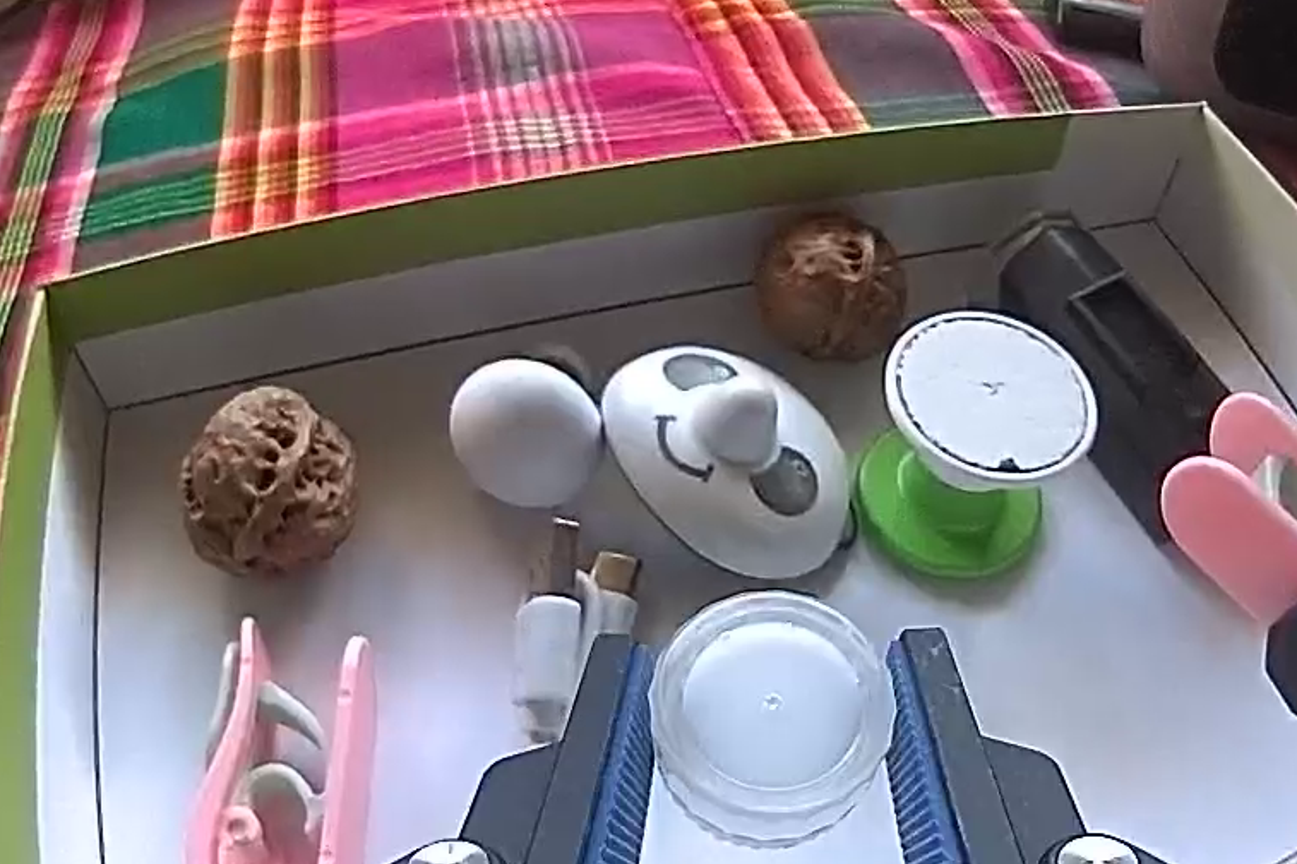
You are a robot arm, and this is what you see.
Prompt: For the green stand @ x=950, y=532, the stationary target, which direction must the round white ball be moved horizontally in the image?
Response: Right

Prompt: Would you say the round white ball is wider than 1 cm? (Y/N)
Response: Y

